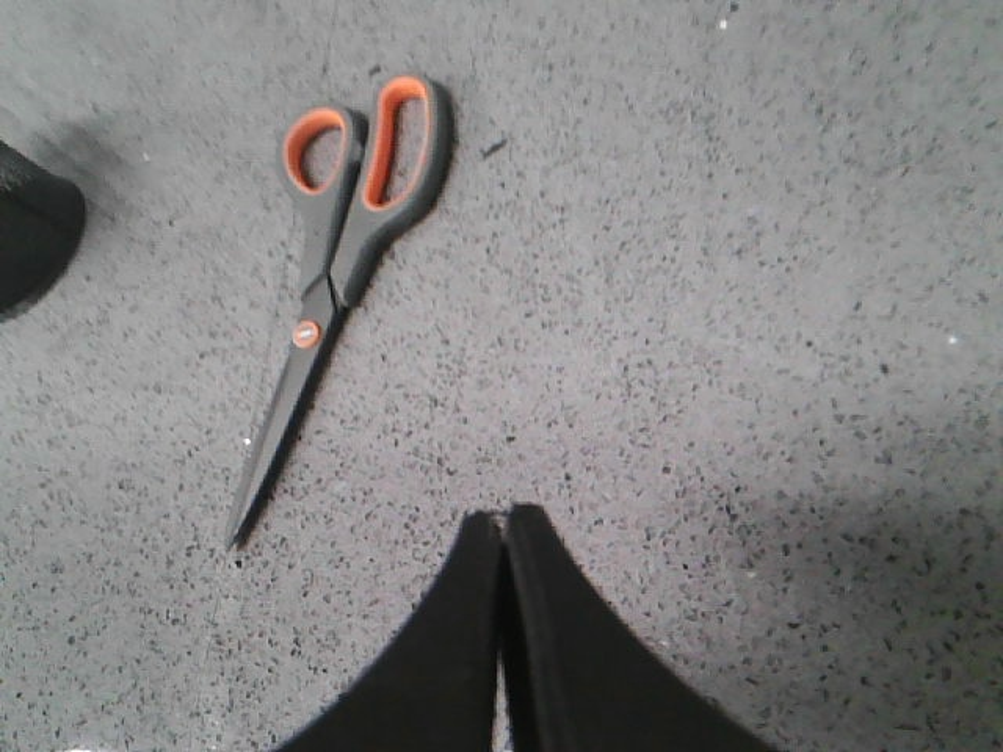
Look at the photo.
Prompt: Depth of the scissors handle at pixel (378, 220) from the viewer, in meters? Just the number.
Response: 0.295

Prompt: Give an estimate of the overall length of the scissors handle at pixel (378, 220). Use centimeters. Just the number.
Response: 8.1

